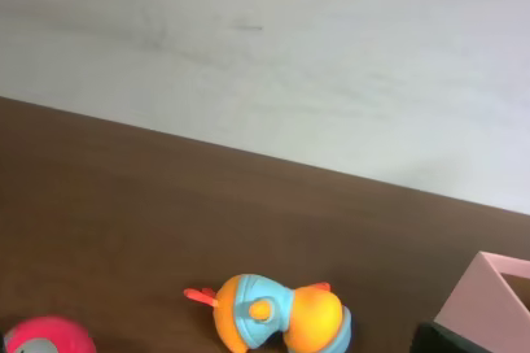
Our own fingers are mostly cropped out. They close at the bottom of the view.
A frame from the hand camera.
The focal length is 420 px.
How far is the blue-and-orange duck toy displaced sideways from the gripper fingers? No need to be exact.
3 cm right.

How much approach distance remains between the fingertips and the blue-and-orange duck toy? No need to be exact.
About 15 cm.

